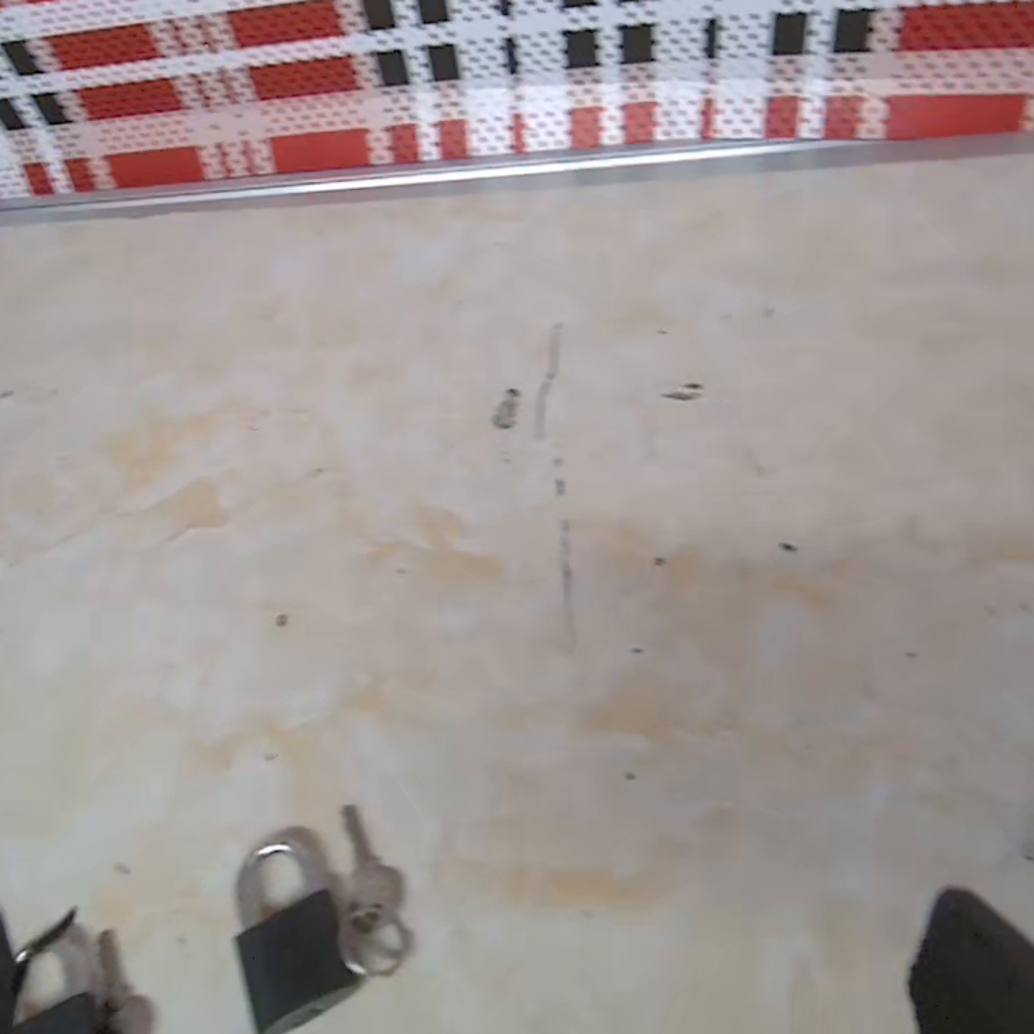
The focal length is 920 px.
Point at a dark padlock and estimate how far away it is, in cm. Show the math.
Location: (296, 965)
Edges: (258, 845), (313, 1017)
Apparent size = sqrt((313 - 258)**2 + (1017 - 845)**2) = 181 px
Real size ~ 5.4 cm
Distance = focal length * real size / apparent size = 920 * 5.4 / 181 = 27.4 cm
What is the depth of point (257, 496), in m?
0.398
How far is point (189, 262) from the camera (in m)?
0.505
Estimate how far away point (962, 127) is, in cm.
48.2
